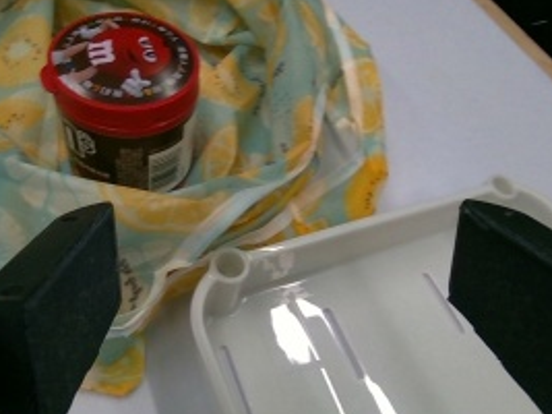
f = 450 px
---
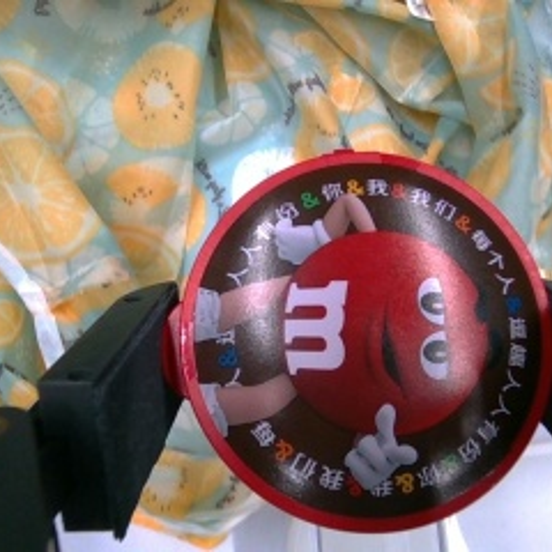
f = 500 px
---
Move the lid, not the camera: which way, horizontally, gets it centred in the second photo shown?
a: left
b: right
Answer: a
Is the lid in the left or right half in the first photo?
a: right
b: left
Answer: b
